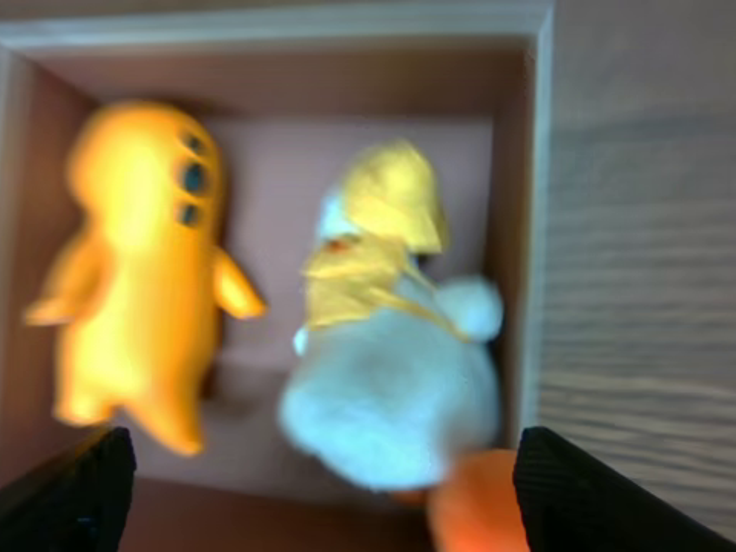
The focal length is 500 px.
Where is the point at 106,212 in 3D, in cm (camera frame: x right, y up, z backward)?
(-10.6, 2.6, -19.1)

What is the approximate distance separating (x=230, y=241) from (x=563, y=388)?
0.173 meters

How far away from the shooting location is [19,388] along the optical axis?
0.198 metres

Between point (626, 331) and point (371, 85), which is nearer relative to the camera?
point (371, 85)

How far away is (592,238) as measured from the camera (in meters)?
0.237

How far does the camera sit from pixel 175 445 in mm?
197

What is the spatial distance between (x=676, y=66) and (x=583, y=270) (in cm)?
10.0

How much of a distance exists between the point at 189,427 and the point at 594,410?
0.178 m

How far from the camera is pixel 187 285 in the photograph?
7.98 inches

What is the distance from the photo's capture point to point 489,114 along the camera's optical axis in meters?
0.233

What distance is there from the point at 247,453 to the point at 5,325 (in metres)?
0.125

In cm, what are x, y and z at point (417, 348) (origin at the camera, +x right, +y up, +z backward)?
(1.6, -2.5, -17.0)

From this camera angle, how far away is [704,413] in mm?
231

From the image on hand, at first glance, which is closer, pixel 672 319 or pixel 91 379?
pixel 91 379

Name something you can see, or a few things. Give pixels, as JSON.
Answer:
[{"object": "container", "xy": [534, 230]}]

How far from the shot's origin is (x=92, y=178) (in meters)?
0.194

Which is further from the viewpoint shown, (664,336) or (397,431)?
(664,336)

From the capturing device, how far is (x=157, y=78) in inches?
7.68
